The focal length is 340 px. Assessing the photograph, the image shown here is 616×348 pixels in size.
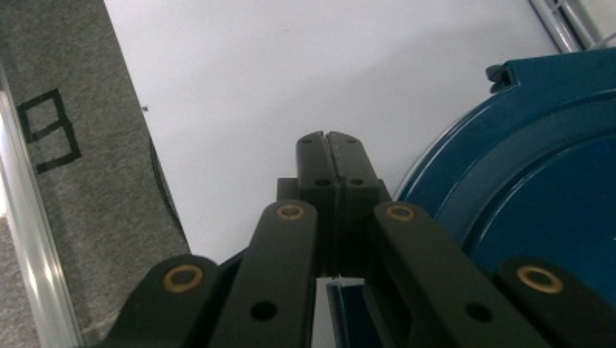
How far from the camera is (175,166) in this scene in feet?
0.49

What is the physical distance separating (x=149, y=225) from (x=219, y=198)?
75.5 centimetres

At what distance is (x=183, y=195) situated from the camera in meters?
0.15

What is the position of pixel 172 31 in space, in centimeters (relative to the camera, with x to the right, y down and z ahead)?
(-6.5, -6.8, 15.8)

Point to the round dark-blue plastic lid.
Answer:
(547, 177)

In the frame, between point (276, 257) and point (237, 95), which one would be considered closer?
point (276, 257)

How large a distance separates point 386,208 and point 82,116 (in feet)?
3.25

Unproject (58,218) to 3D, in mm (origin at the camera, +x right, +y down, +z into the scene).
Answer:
(-623, 112, 818)

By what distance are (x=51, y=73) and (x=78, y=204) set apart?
1.205 ft

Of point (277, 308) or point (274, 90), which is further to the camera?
point (274, 90)

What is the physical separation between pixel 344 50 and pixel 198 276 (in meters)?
0.13

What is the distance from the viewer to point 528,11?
0.16 meters

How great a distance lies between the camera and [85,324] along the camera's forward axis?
2.583ft

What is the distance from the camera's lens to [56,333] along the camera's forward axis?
77.5 cm

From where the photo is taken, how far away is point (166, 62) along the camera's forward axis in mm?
156

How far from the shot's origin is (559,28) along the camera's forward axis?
151 millimetres

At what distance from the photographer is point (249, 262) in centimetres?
6.2

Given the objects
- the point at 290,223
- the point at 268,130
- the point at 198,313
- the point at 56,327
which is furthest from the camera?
the point at 56,327
